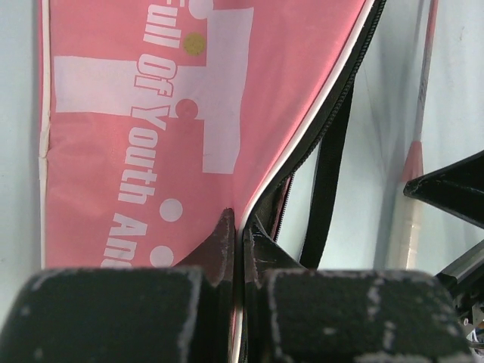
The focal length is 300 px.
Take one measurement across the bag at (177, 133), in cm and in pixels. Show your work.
Real size ≈ 22.7 cm
Endpoints: (41, 133), (344, 133)
Apparent size = 344 - 41 = 303 px
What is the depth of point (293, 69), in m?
0.119
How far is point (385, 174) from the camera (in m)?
0.298
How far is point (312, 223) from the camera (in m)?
0.257
